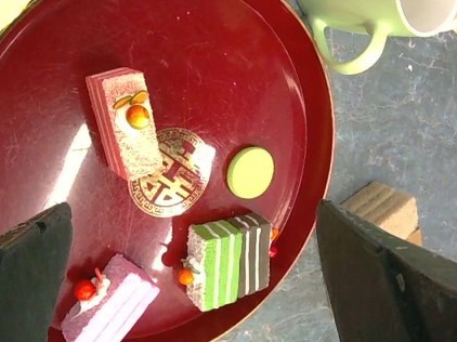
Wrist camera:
**If this photo were flipped top to bottom, which half would the part of the red tray located at (x=29, y=114) appear in, left or right?**
left

**Setting something down next to the pink-and-orange cake slice located at (x=123, y=122) but not between the green macaron and the pink-and-orange cake slice located at (x=123, y=122), which side of the pink-and-orange cake slice located at (x=123, y=122) should it go, left or right?**
left

**If the photo were flipped upside down, which of the green macaron or the pink slice located at (x=111, y=306) would end up nearer the top edge?**
the pink slice

**Measuring in pixels up from the bottom edge of the photo, is the pink slice located at (x=111, y=306) at a lesser height than the green macaron?**
yes

